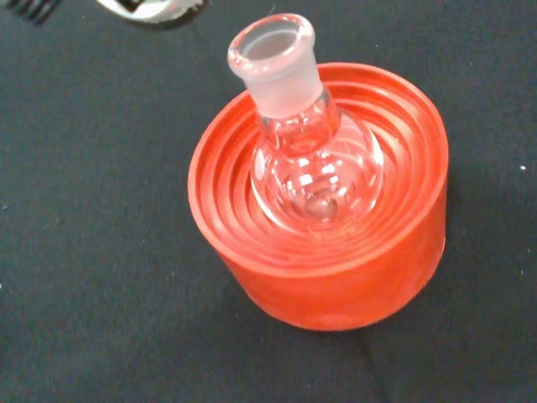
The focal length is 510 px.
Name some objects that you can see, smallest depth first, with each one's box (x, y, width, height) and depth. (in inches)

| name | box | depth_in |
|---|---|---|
| red flask stand | [188, 63, 260, 268] | 6.5 |
| clear glass flask | [227, 14, 156, 218] | 7.0 |

